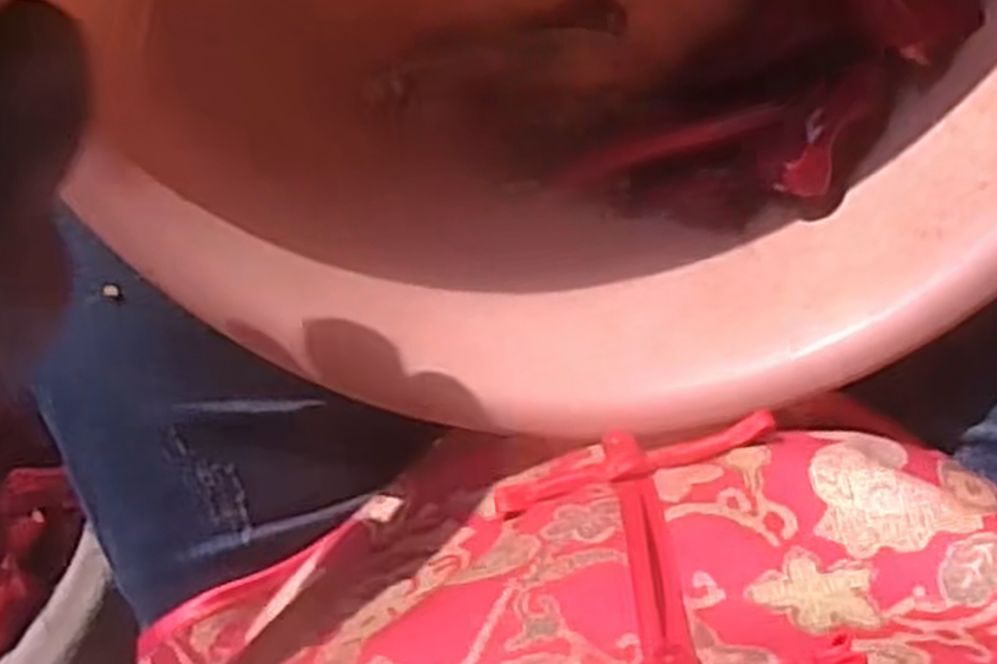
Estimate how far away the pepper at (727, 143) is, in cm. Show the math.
Edge pixels: (560, 186), (897, 83)
Real span ≈ 12.1 cm
Span in the image = sqrt((897 - 560)^2 + (186 - 83)^2) = 352 px
Focal length ≈ 1080 px
Distance from the camera = focal length * real span / span in the image = 1080 * 12.1 / 352 = 37.1 cm
